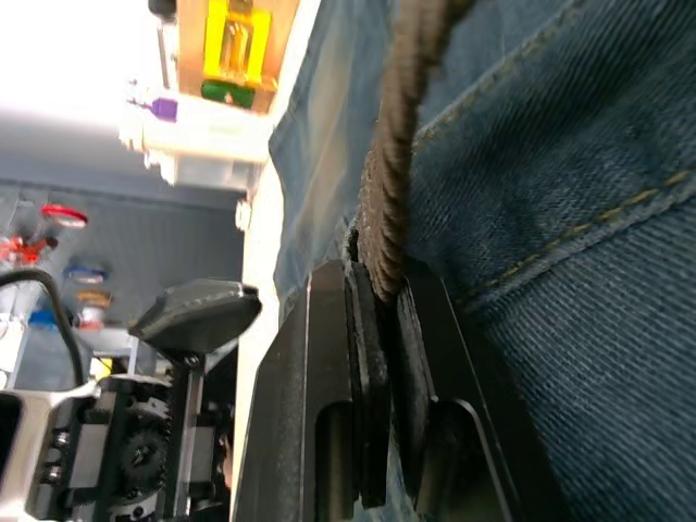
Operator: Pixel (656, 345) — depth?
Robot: around 0.07 meters
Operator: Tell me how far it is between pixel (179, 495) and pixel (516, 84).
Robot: around 0.18 meters
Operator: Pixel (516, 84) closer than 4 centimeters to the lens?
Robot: nope
